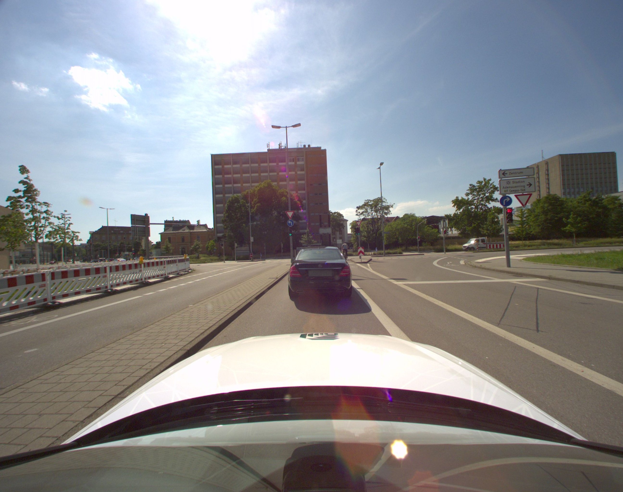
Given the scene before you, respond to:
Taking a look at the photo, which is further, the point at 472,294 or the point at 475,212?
the point at 475,212

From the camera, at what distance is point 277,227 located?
66.5 m

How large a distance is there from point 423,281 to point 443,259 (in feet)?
39.4

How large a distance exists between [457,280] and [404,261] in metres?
11.0

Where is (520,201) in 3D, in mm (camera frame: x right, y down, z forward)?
(10773, -2244, 12246)

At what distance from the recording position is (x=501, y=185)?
12347 mm

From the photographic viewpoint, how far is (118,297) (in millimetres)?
8750

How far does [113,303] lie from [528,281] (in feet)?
48.0

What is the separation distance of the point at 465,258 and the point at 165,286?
21094mm

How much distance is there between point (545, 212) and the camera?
5270 centimetres

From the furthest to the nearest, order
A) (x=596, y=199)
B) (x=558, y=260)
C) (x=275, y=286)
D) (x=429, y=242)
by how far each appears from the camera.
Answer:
(x=596, y=199) > (x=429, y=242) > (x=558, y=260) > (x=275, y=286)

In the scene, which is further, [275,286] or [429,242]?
[429,242]

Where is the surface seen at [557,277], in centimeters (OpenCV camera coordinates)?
(934, 126, 900)

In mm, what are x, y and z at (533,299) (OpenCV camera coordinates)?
(5626, 1416, 6033)

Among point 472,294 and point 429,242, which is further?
point 429,242

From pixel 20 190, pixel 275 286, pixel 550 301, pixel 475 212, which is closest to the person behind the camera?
pixel 550 301

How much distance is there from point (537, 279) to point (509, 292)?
3642mm

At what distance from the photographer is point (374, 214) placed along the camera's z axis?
76.6 metres

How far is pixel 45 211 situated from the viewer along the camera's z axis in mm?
11360

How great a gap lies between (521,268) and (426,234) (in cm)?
4182

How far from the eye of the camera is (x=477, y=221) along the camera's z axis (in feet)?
166

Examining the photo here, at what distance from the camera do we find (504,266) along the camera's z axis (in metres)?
13.0

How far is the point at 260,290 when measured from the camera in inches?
300
